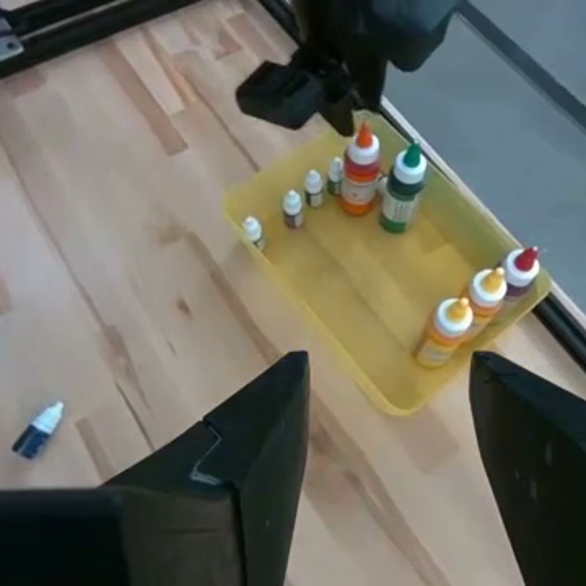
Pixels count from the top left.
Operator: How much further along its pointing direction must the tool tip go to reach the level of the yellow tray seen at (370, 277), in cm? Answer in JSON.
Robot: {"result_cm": 39.9}
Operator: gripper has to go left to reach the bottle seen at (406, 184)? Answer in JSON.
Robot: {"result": false}
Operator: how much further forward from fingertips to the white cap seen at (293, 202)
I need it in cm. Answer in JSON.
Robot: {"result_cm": 41.0}
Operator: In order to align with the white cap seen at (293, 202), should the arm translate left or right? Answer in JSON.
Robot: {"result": "left"}
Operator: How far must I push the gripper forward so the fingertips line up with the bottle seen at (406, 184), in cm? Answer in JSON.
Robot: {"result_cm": 38.2}
